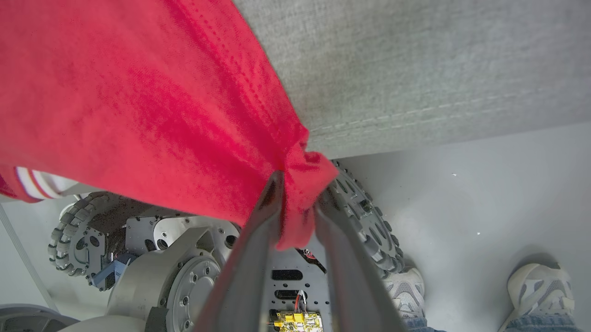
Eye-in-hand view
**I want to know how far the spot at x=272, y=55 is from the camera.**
0.090 m.

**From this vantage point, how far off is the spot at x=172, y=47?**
0.096 m.

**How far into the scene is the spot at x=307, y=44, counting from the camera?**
0.088 m.

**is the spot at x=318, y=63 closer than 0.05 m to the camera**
No.

